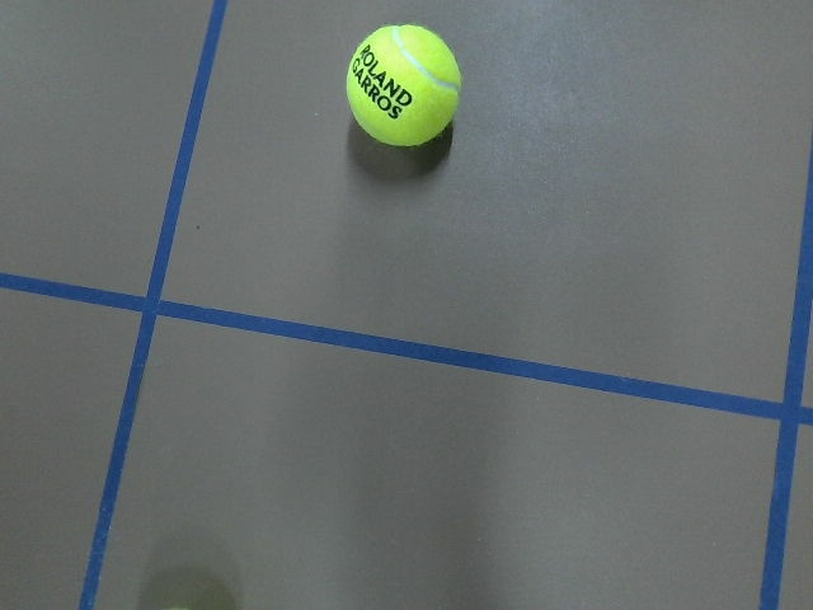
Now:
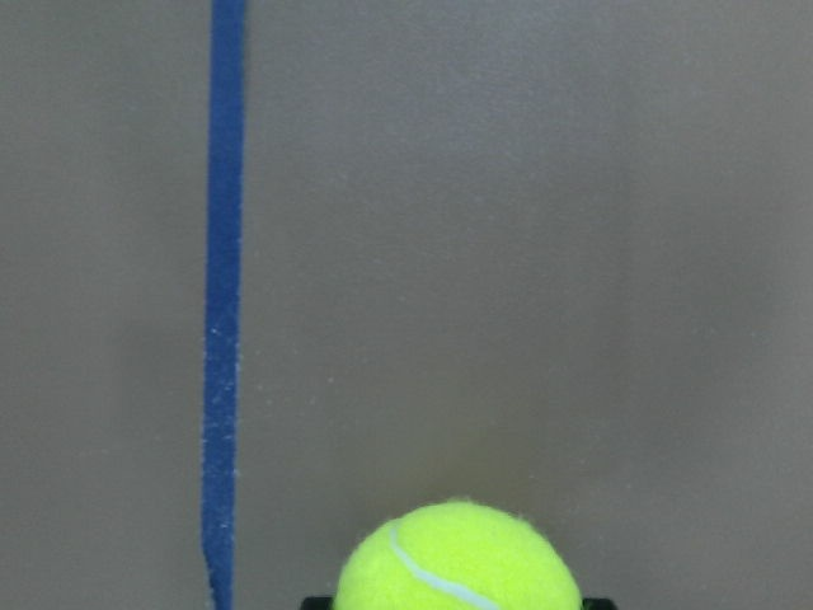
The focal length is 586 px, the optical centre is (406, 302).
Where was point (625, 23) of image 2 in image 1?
[283, 381]
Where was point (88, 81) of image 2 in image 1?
[48, 382]
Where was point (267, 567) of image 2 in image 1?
out of view
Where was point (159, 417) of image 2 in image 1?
[49, 544]
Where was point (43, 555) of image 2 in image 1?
out of view
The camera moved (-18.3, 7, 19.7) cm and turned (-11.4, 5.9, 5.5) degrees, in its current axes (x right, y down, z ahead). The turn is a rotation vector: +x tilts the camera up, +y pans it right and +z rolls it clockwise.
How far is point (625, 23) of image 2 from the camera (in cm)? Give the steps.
In image 1: (283, 381)
Lens distortion: small
With the camera's turn undone = (283, 381) rotated by (11.4, -5.9, -5.5) degrees = (222, 279)
Parallax in x = 222 - 625 = -403 px
Pixels from centre = 222 - 406 = -184 px
Depth = (focal length · move right - pixels from centre · move ahead) / parallax = (586 · (-18.3) - (-184) · 19.7) / (-403) = (-10723.8 - (-3624.8)) / (-403) = -7099 / (-403) = 17.6 cm
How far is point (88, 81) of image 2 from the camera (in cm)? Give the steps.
In image 1: (48, 382)
Lens distortion: small
With the camera's turn undone = (48, 382) rotated by (11.4, -5.9, -5.5) degrees = (-31, 305)
Parallax in y = 305 - 81 = 224 px
Pixels from centre = 305 - 302 = 3 px
Depth = (focal length · move down - pixels from centre · move ahead) / parallax = (586 · 7 - 3 · 19.7) / 224 = (4102 - 59.1) / 224 = 4042.9 / 224 = 18.0 cm
